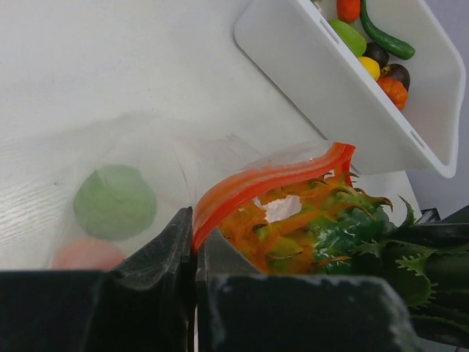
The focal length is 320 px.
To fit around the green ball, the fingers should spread 8.7 cm.
